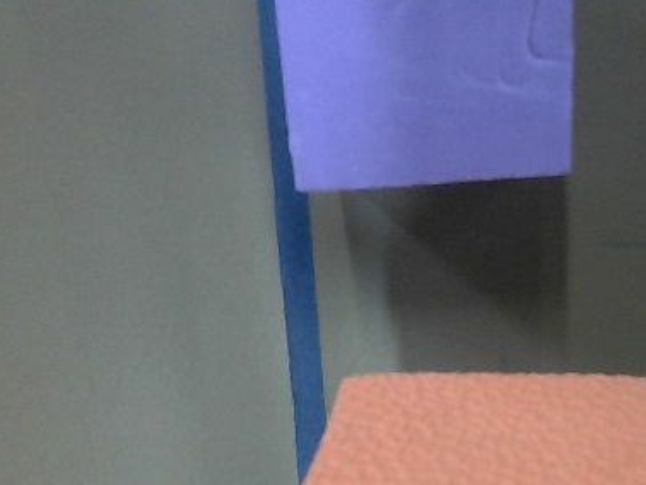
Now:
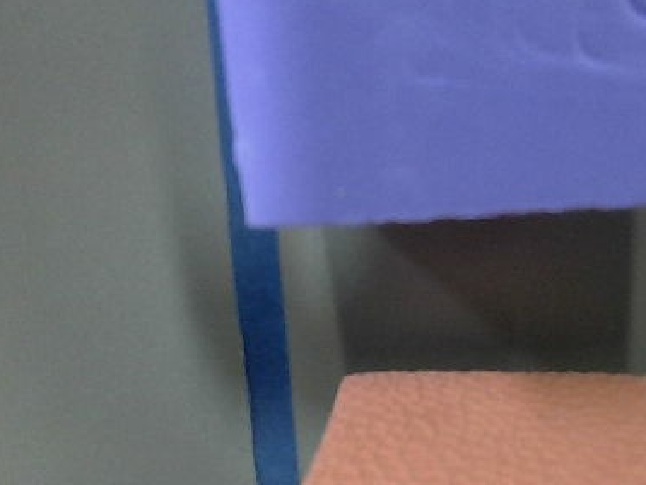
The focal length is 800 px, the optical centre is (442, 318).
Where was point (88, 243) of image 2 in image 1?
[173, 223]
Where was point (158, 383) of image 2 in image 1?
[221, 327]
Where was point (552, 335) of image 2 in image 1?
[513, 290]
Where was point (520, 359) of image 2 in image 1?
[489, 308]
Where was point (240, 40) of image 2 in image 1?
[294, 76]
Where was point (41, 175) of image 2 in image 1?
[142, 173]
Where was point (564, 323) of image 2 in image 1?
[521, 281]
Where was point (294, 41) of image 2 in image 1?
[327, 77]
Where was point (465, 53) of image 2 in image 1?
[430, 83]
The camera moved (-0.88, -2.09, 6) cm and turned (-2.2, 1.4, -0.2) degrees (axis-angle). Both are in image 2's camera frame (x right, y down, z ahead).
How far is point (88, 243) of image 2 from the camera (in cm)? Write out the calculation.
Same point in image 1: (173, 223)
Lens distortion: small
With the camera's turn undone = (173, 223) rotated by (2.2, -1.4, 0.2) degrees = (150, 190)
Shift in x = 150 - 88 = 62 px
Pixels from centre = 150 - 442 = -292 px
Depth = (focal length · move right - pixels from centre · move ahead) / shift = (800 · (-0.88) - (-292) · 6) / 62 = (-704 - (-1752)) / 62 = 1048 / 62 = 16.9 cm
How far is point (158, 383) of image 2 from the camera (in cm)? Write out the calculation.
Same point in image 1: (221, 327)
Lens distortion: small
With the camera's turn undone = (221, 327) rotated by (2.2, -1.4, 0.2) degrees = (200, 295)
Shift in y = 295 - 383 = -88 px
Pixels from centre = 295 - 318 = -23 px
Depth = (focal length · move down - pixels from centre · move ahead) / shift = (800 · (-2.09) - (-23) · 6) / (-88) = (-1672 - (-138)) / (-88) = -1534 / (-88) = 17.4 cm
